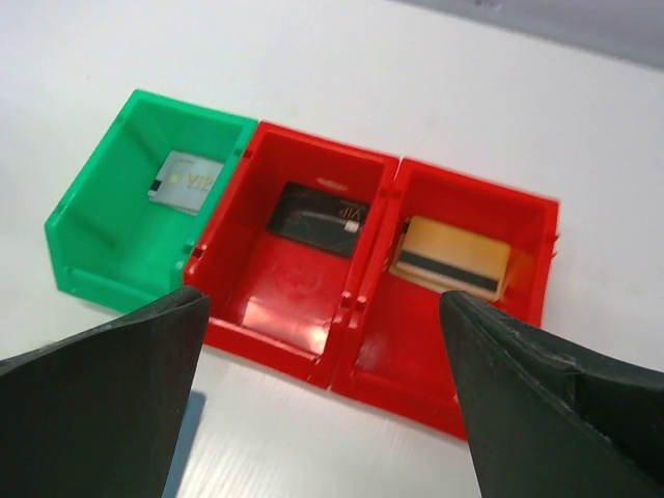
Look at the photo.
### Please say which way the silver card seen at 187,181 must be moved horizontally for it to be centred in this photo.
Right

### Is it true that advancing the gripper 400 millimeters would make its fingertips overshoot the silver card seen at 187,181?
Yes

### Would the fingertips undershoot the level of the green bin seen at 93,240 were the gripper moved 300 millimeters forward along its axis?
No

### The black card seen at 319,219 is the target. Which way does the silver card seen at 187,181 have to move in the image to reach it, right or left?
Right

### Which lateral direction decreases the gripper's distance from the green bin seen at 93,240?
Left

### Would moving the gripper ahead by 330 millimeters leave its fingertips short of the black card seen at 319,219?
No

